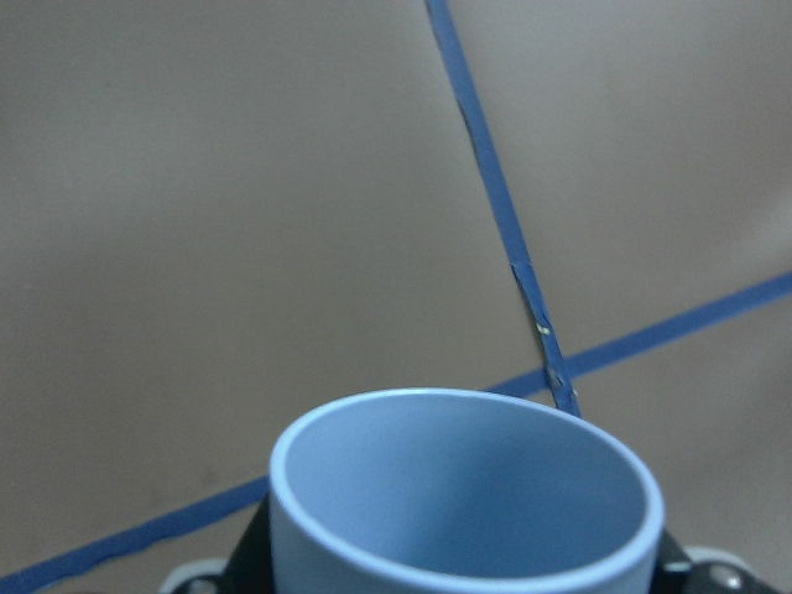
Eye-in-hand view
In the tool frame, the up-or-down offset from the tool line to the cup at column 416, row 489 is 1.0 centimetres up.
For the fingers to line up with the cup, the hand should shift 0.7 centimetres to the left.
